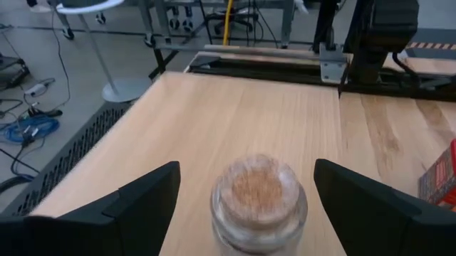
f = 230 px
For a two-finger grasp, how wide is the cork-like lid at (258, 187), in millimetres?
Looks like 29 mm.
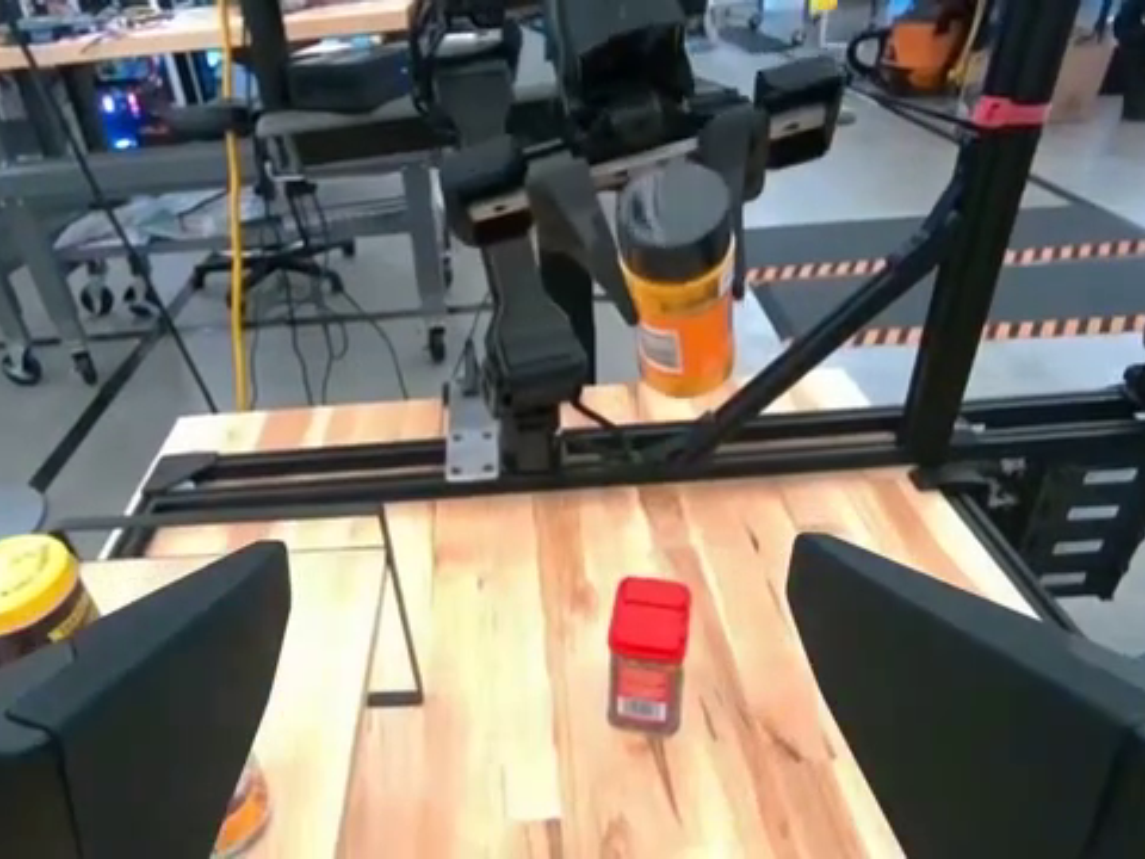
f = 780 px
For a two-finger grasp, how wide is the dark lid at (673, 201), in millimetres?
Looks like 41 mm.
